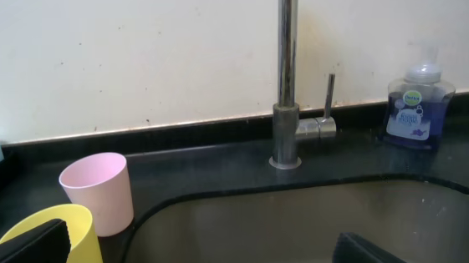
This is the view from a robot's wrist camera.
[request] If this photo were rotated a quarter turn clockwise, which part would the soap bottle seen at x=420, y=93 end up in, top or bottom?
A) bottom
B) top
[reply] A
[request] Turned a quarter turn clockwise, would the pink cup sit above the soap bottle seen at x=420, y=93 in the picture?
A) no
B) yes
[reply] B
[request] Using the usual image convention with the origin at the top-left corner, which has a greater row index: the soap bottle seen at x=420, y=93 or the pink cup?
A) the soap bottle
B) the pink cup
[reply] B
